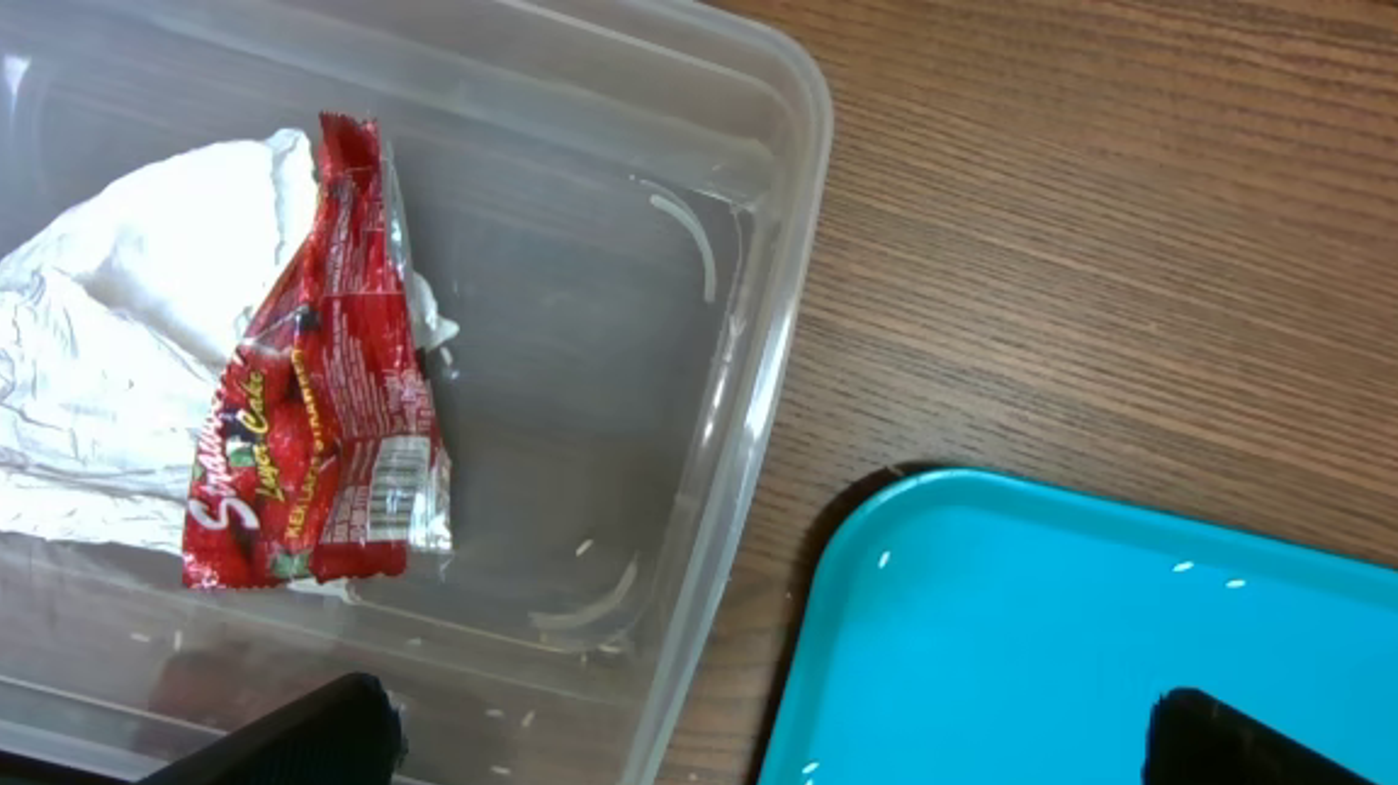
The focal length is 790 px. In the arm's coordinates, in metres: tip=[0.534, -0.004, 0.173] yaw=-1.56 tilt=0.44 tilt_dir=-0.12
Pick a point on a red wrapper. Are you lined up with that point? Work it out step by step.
Red wrapper: at (324, 470)
Spot straight below the gripper: (739, 532)
Gap right in the image ~ -0.119 m
Gap up in the image ~ 0.021 m
Image right, in the arm's axes = (cos(yaw), sin(yaw)) = (cos(-1.56), sin(-1.56)) = (0.011, -1.000)
Image up, in the arm's axes = (-sin(yaw), cos(yaw)) = (1.000, 0.011)
Move = gap right * image right + gap up * image up = -0.119 * (0.011, -1.000) + 0.021 * (1.000, 0.011) = (0.020, 0.119) m
Goal = tip + move = (0.534, -0.004) + (0.020, 0.119) = (0.554, 0.115) m
Length of the move = sqrt(0.020**2 + 0.119**2) = 0.121 m
Lined up (within 0.02 m)? 0.121 >= 0.02, so no
